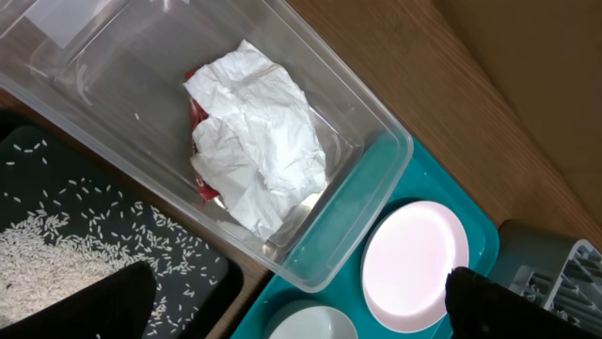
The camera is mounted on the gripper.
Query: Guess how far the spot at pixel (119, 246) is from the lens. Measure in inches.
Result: 12.2 inches
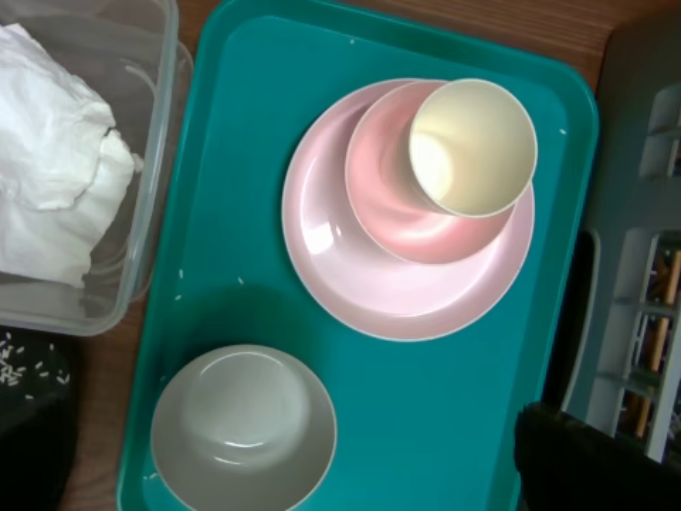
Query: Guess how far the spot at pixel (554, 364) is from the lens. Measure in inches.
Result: 14.7 inches
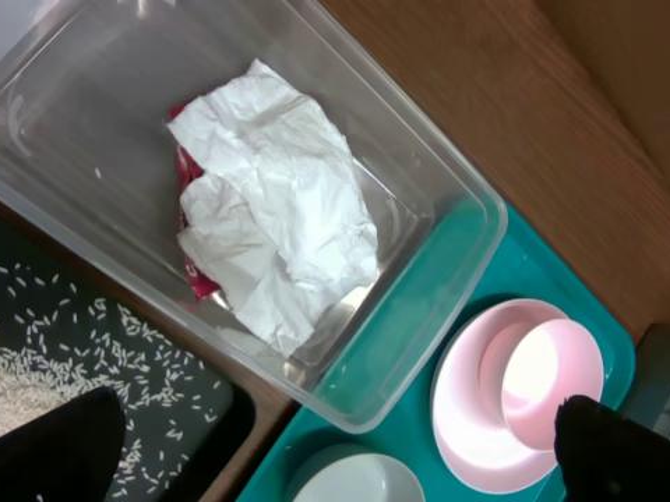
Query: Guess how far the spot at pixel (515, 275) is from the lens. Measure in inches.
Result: 17.3 inches
